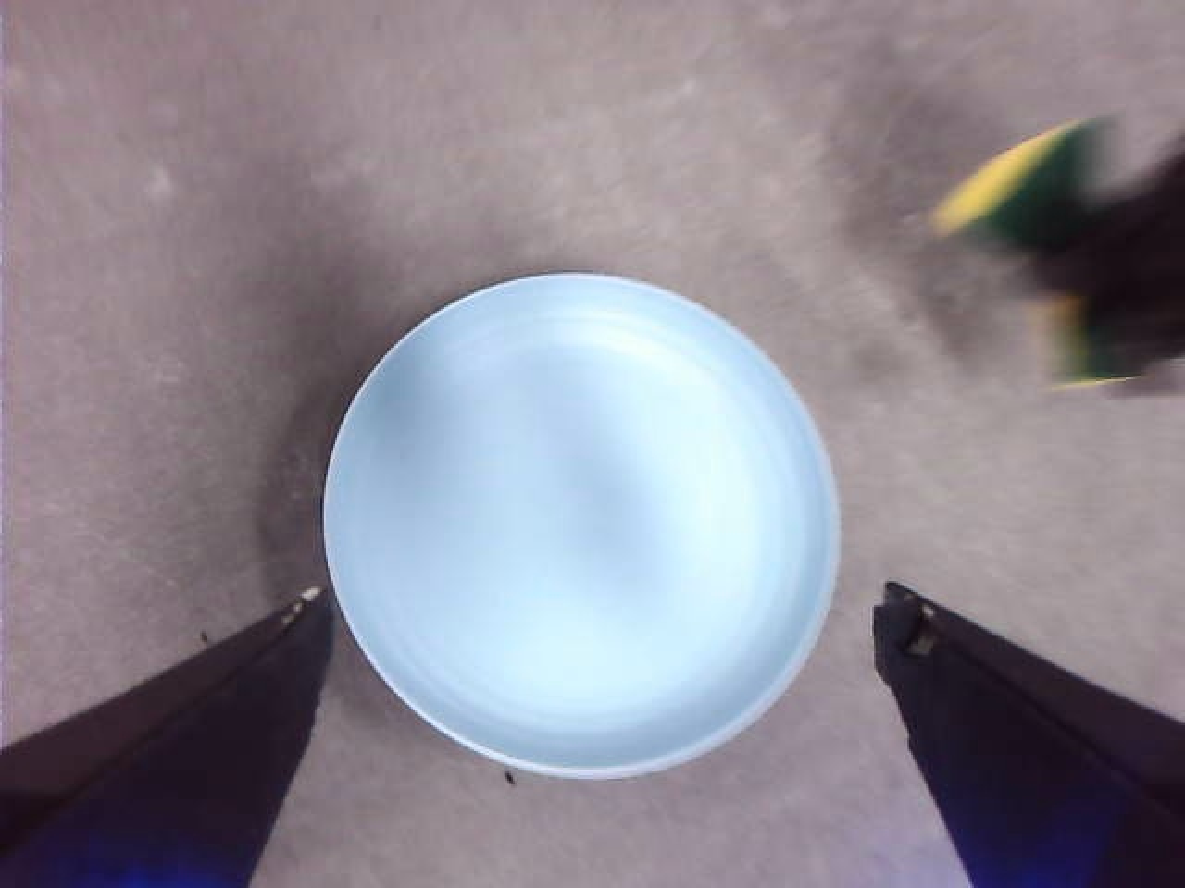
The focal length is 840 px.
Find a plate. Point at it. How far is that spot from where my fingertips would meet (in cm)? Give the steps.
Where the fingertips would meet: at (605, 614), depth: about 13.3 cm
Plate: at (582, 517), depth: about 34.8 cm
Ahead = object depth - fingertip depth = 34.8 - 13.3 = 21.5 cm
Right of the fingertips: about -1.0 cm
Down from the fingertips: about 0.3 cm
Total distance = sqrt(ahead^2 + right^2 + down^2) = sqrt(21.5^2 + (-1.0)^2 + 0.3^2) = 21.5 cm
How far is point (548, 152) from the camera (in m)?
0.41
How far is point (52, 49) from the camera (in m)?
0.38
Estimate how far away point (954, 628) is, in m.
0.10
